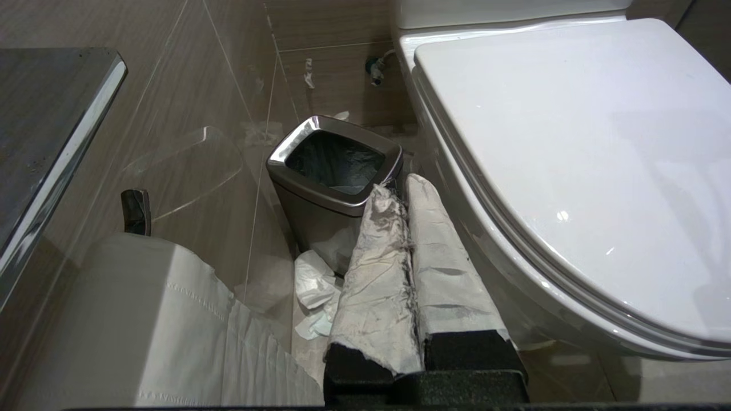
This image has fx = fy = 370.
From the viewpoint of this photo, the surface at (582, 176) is 42 cm away.
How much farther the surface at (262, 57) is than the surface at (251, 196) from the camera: 20 cm.
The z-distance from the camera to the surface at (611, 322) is 35 cm.
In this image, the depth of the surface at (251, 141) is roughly 66 cm.
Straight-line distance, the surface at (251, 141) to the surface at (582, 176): 52 cm.
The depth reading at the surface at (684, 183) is 41 cm.
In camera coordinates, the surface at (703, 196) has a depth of 40 cm.
